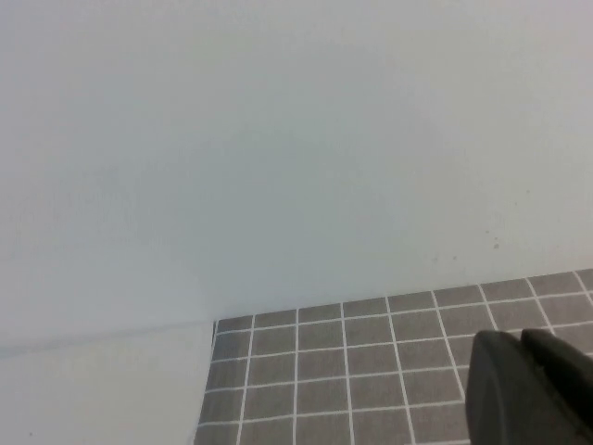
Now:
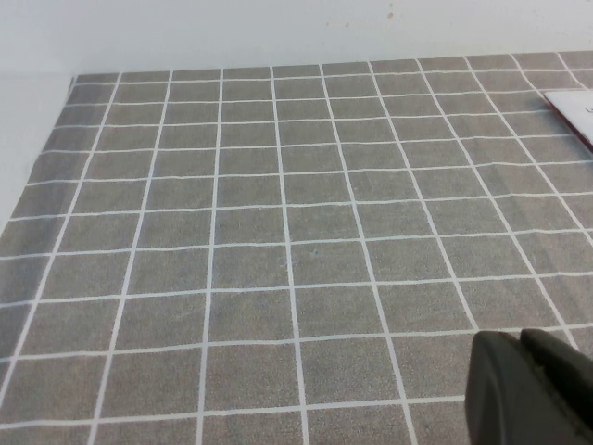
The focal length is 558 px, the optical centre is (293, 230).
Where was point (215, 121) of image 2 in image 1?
[342, 374]
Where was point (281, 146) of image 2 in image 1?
[408, 406]
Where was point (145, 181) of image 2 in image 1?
out of view
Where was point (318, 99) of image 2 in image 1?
[435, 339]
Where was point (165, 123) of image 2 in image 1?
[298, 379]
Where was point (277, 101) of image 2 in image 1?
[397, 343]
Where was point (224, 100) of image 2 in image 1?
[348, 344]
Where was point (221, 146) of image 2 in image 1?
[352, 409]
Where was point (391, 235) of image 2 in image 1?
out of view
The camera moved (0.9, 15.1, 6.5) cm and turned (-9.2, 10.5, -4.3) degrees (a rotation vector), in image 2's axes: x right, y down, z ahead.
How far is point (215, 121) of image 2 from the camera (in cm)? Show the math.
Same point in image 1: (342, 374)
Lens distortion: small
Corrected for the turn = (342, 374) rotated by (9.2, -10.5, 4.3) degrees = (232, 281)
Shift in y = 281 - 121 = 160 px
Pixels from centre = 281 - 230 = 51 px
Depth = (focal length * move down - pixels from centre * move ahead) / shift = (558 * 15.1 - 51 * 6.5) / 160 = (8425.8 - 331.5) / 160 = 8094.3 / 160 = 50.6 cm
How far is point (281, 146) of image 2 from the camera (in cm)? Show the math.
Same point in image 1: (408, 406)
Lens distortion: small
Corrected for the turn = (408, 406) rotated by (9.2, -10.5, 4.3) degrees = (292, 313)
Shift in y = 313 - 146 = 167 px
Pixels from centre = 313 - 230 = 83 px
Depth = (focal length * move down - pixels from centre * move ahead) / shift = (558 * 15.1 - 83 * 6.5) / 167 = (8425.8 - 539.5) / 167 = 7886.3 / 167 = 47.2 cm
